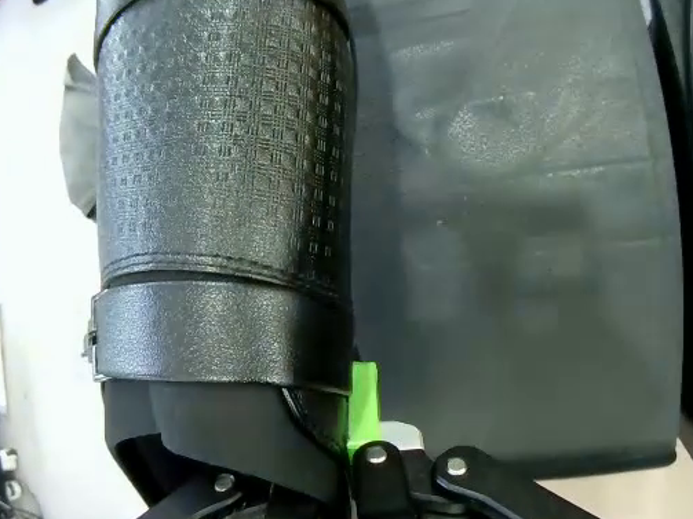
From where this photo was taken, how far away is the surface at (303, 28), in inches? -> 4.0 inches
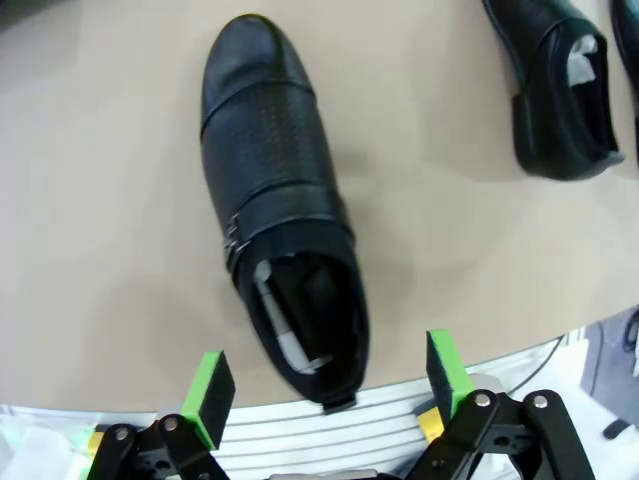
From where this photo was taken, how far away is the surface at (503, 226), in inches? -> 12.0 inches
